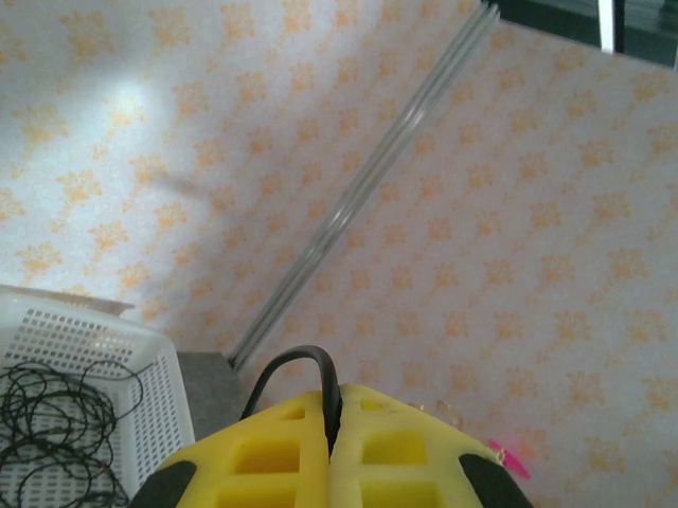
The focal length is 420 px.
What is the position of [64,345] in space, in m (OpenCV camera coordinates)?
(-0.410, 0.138, 0.627)

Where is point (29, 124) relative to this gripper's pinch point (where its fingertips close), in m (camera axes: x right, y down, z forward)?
(-0.364, -0.190, 0.398)

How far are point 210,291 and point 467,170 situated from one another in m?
0.561

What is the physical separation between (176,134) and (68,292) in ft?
0.994

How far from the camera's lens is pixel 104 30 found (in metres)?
0.482

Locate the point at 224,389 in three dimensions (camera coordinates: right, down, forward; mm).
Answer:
(-228, 281, 863)

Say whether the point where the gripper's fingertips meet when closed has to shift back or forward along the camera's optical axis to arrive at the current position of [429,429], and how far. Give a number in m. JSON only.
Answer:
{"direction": "back", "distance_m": 0.023}

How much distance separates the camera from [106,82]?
51.4 cm

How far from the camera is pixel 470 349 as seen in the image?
733 millimetres

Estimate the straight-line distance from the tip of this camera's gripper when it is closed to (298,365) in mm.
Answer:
863

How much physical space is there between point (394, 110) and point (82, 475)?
802mm

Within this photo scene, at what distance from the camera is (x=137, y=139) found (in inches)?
22.75

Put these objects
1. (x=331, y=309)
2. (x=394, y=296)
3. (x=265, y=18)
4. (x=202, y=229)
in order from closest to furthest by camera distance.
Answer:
(x=265, y=18), (x=202, y=229), (x=394, y=296), (x=331, y=309)

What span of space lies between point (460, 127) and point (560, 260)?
1.064 feet

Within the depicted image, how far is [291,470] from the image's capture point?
0.067 m

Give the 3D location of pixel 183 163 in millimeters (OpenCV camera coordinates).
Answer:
(-232, -142, 642)

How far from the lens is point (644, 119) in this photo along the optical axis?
0.648m

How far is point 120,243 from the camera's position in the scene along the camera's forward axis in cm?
65.7

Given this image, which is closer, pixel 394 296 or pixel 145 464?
pixel 145 464

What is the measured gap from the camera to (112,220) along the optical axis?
2.056 ft

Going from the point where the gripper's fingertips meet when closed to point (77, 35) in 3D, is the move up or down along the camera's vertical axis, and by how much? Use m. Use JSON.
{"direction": "up", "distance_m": 0.285}

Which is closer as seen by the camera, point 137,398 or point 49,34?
point 49,34

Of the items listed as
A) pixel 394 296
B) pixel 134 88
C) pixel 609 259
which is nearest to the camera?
pixel 134 88

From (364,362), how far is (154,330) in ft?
1.316

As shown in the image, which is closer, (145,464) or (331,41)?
(145,464)

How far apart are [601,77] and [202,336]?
2.961 feet

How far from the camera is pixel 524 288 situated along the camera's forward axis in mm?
703
